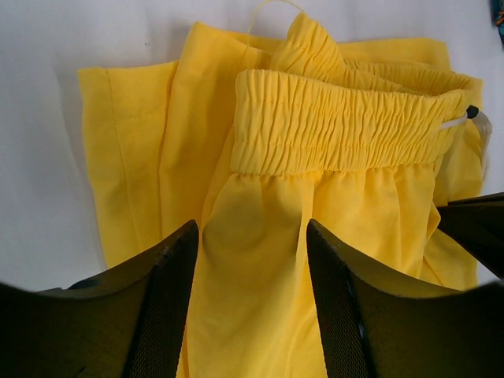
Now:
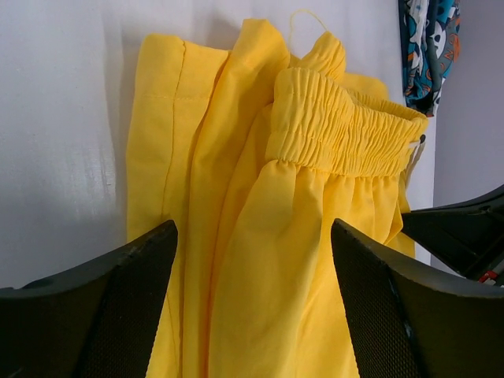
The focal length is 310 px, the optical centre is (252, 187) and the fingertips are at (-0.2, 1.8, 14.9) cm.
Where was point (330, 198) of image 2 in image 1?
[323, 198]
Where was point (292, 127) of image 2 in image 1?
[249, 137]
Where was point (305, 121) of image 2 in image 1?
[265, 128]
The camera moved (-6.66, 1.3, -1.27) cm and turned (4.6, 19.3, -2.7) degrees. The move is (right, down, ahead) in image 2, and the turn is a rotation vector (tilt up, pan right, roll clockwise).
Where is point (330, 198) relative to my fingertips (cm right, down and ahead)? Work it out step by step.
Match in image 1: (323, 198)
Lens distortion: small
Corrected for the turn = (323, 198) rotated by (-4.6, -19.3, 2.7) degrees = (216, 224)
Disparity in x = 216 - 330 = -114 px
Pixels from centre = 216 - 252 = -36 px
Depth = (focal length · move right - pixels from centre · move ahead) / disparity = (310 · (-6.66) - (-36) · (-1.27)) / (-114) = (-2064.6 - 45.72) / (-114) = -2110.32 / (-114) = 18.5 cm
Right of the camera = (x - centre x) · depth / focal length = (330 - 252) · 18.5 / 310 = 4.7 cm
Down from the camera = (y - centre y) · depth / focal length = (198 - 187) · 18.5 / 310 = 0.7 cm
From the fingertips = (right, down, depth) - fingertips = (4.7, 0.7, 18.5) - (-0.2, 1.8, 14.9) = (4.9, -1.1, 3.6) cm
If I closed now, would that point be between the fingertips? no
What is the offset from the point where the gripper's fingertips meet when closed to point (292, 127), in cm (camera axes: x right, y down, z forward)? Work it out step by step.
Match in image 1: (249, 137)
Lens distortion: small
Corrected for the turn = (249, 137) rotated by (-4.6, -19.3, 2.7) degrees = (143, 158)
Disparity in x = 143 - 292 = -149 px
Pixels from centre = 143 - 252 = -109 px
Depth = (focal length · move right - pixels from centre · move ahead) / disparity = (310 · (-6.66) - (-109) · (-1.27)) / (-149) = (-2064.6 - 138.43) / (-149) = -2203.03 / (-149) = 14.8 cm
Right of the camera = (x - centre x) · depth / focal length = (292 - 252) · 14.8 / 310 = 1.9 cm
Down from the camera = (y - centre y) · depth / focal length = (127 - 187) · 14.8 / 310 = -2.9 cm
From the fingertips = (right, down, depth) - fingertips = (1.9, -2.9, 14.8) - (-0.2, 1.8, 14.9) = (2.1, -4.7, -0.1) cm
If I closed now, would that point be between the fingertips? no
